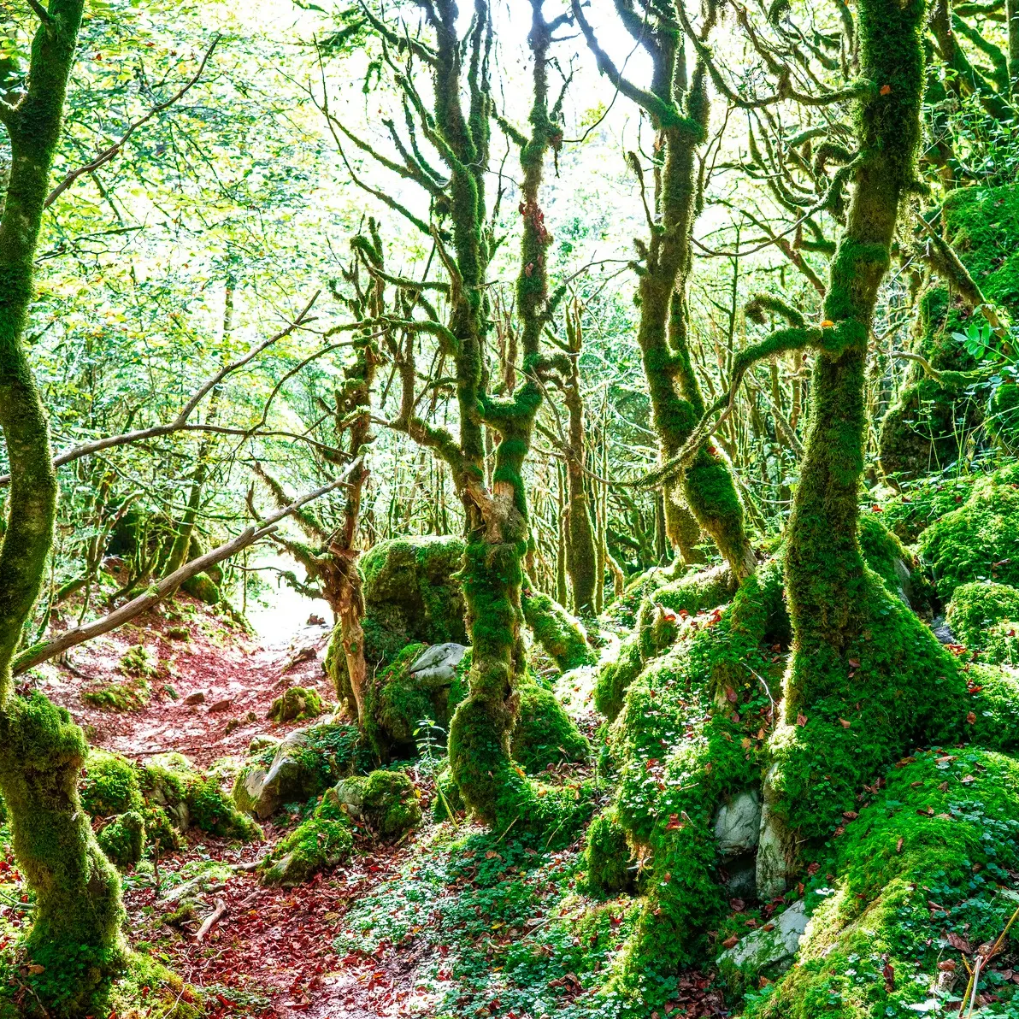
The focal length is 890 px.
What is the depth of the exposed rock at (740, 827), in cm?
491.4
